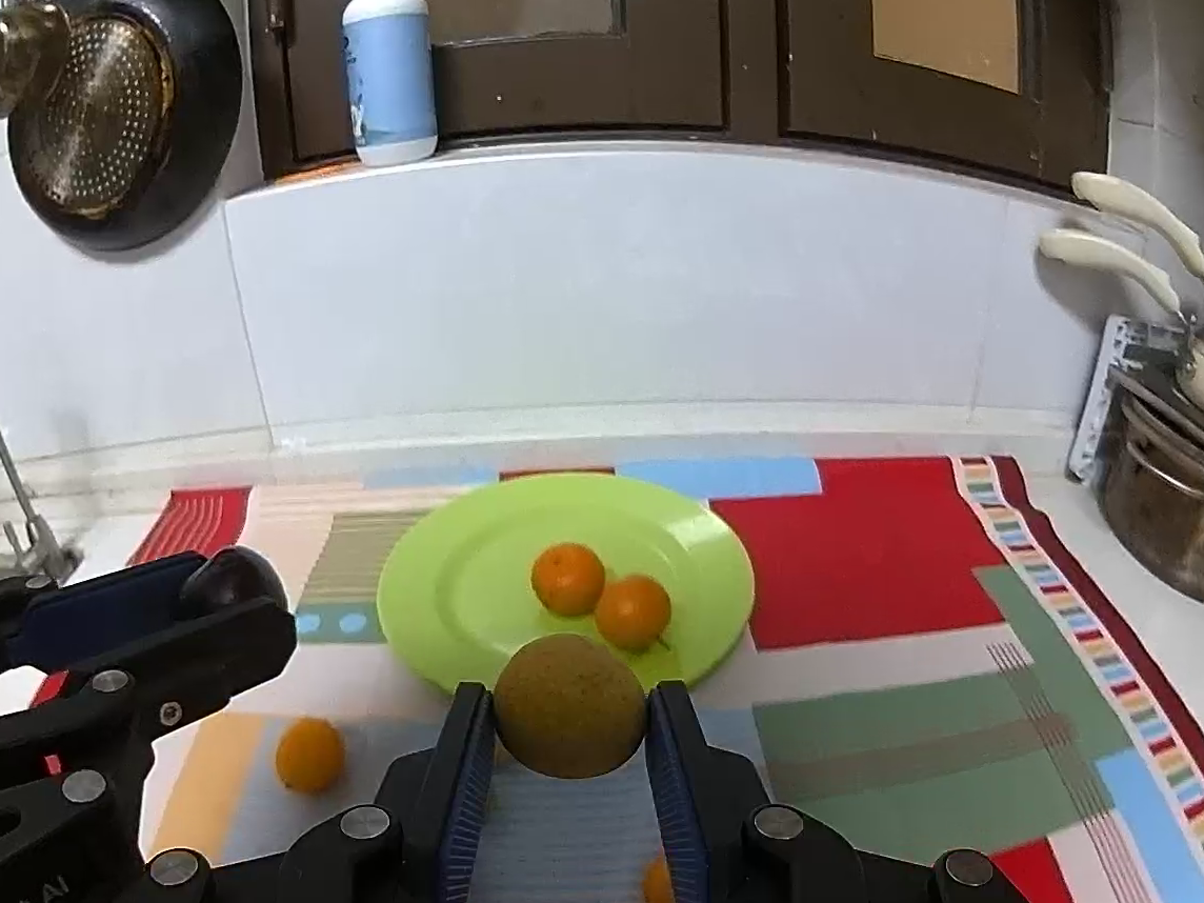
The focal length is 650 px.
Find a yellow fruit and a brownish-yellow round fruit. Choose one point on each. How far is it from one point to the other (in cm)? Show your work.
Yellow fruit: pixel (568, 579), depth ≈ 35.3 cm
Brownish-yellow round fruit: pixel (568, 706), depth ≈ 11.1 cm
Difference in the image plane ≈ 0.3 cm
Depth difference = 35.3 - 11.1 = 24.2 cm
Straight-line distance = √(difference in the image plane² + depth difference²) = √(0.3² + 24.2²) = 24.2 cm
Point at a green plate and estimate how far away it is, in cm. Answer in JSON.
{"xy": [457, 607], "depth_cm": 37.5}
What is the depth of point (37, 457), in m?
0.485
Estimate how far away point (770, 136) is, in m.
0.417
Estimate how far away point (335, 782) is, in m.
0.279
